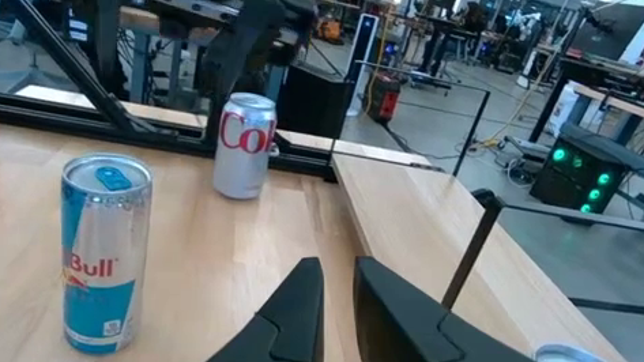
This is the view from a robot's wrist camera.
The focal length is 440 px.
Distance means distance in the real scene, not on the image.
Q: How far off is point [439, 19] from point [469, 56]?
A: 537 mm
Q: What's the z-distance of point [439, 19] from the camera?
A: 4577 mm
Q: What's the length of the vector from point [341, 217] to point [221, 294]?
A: 232 mm
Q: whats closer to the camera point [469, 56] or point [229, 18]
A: Point [229, 18]
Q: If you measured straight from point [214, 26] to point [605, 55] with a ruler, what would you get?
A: 4100 mm
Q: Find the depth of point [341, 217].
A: 582 mm
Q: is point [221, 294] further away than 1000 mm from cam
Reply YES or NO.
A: NO
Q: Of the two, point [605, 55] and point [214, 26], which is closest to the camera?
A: Point [214, 26]
